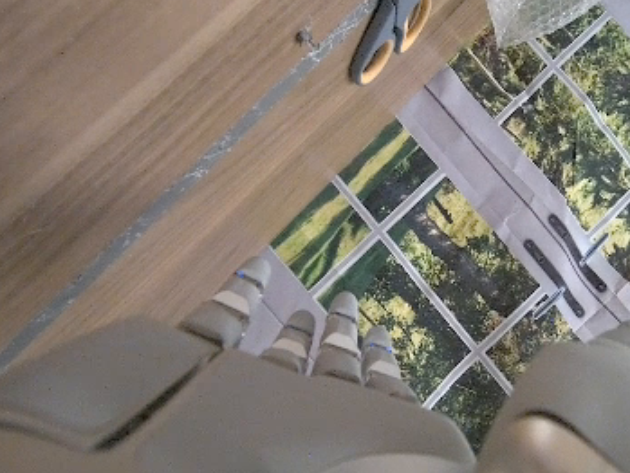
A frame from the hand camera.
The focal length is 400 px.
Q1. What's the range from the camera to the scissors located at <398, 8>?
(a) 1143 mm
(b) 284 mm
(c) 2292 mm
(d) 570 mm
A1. (b) 284 mm

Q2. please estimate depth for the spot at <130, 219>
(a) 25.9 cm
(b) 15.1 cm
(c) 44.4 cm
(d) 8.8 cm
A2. (a) 25.9 cm

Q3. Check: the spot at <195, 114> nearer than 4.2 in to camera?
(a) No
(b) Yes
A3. (a) No

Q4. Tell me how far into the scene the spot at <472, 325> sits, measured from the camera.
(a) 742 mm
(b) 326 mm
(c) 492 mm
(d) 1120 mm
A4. (c) 492 mm

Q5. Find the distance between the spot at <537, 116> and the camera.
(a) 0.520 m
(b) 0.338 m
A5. (a) 0.520 m

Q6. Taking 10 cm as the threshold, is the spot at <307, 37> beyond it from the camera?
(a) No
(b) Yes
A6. (b) Yes

